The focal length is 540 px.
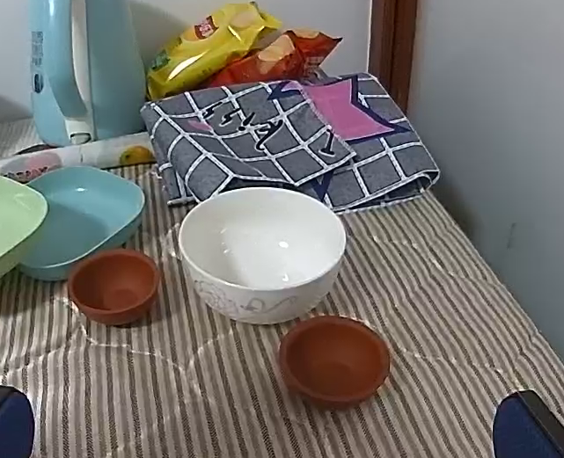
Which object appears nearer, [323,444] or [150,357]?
[323,444]

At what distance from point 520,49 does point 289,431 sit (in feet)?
1.51

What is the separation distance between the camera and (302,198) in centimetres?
43.7

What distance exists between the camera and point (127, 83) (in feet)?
1.96

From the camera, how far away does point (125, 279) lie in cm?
42.0

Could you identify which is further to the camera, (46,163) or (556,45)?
(46,163)

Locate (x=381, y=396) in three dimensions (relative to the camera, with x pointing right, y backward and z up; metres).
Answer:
(0.067, -0.348, -0.113)

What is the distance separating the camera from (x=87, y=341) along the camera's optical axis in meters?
0.38

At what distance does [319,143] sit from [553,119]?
9.79 inches

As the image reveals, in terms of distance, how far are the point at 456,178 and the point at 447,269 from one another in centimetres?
29.2

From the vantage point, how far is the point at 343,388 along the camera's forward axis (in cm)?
33.9

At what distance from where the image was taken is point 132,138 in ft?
1.88

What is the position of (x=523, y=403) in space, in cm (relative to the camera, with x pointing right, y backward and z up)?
(4.7, -9.5, -3.4)

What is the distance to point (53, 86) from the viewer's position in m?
0.50

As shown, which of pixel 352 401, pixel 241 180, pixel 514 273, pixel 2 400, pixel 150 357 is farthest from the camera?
pixel 514 273

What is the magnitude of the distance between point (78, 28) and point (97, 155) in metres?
0.14

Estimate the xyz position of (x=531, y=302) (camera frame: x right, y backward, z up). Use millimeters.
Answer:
(295, -590, -86)

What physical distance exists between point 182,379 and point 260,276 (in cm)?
10.9

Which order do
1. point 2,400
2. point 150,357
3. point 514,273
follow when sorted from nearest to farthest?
point 2,400, point 150,357, point 514,273

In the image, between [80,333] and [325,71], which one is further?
[325,71]

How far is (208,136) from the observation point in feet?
1.72

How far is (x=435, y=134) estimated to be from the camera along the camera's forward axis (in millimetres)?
752

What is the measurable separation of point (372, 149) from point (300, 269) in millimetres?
185
